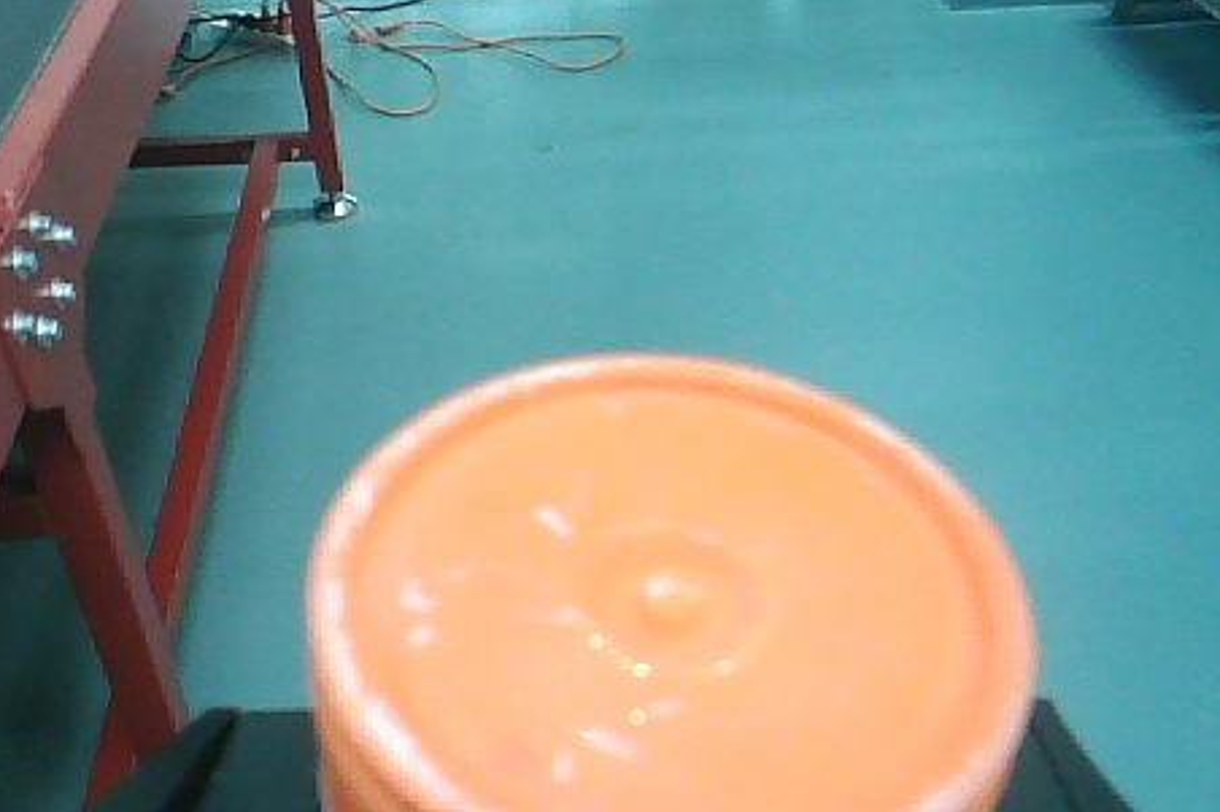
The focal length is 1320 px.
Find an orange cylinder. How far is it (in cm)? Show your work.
Pixel: (670, 638)
Endpoints: (319, 736), (1018, 736)
Size in the image = 1018 - 319 = 699 px
Physical size ≈ 4.4 cm
Depth = focal length × physical size / size in the image = 1320 × 4.4 / 699 = 8.3 cm
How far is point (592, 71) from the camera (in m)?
2.65
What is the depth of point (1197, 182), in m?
2.31
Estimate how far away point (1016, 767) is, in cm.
10.2
